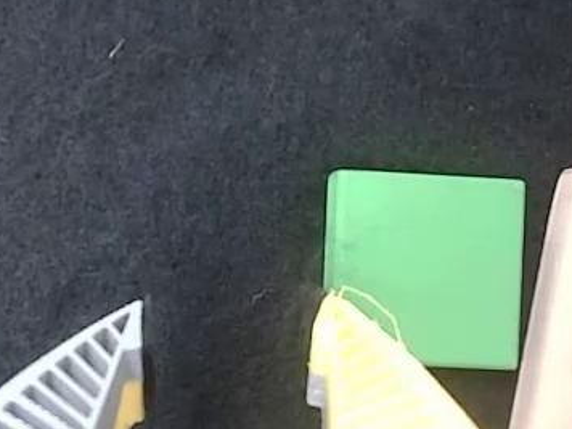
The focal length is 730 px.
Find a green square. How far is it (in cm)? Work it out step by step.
Pixel: (426, 265)
Edge pixels: (324, 265), (523, 273)
Size in the image = √((523 - 324)² + (273 - 265)²) = 199 px
Real size ≈ 3.5 cm
Depth = focal length × real size / size in the image = 730 × 3.5 / 199 = 12.8 cm
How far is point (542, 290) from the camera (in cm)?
13.7
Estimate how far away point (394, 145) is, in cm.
13.9
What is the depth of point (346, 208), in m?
0.132
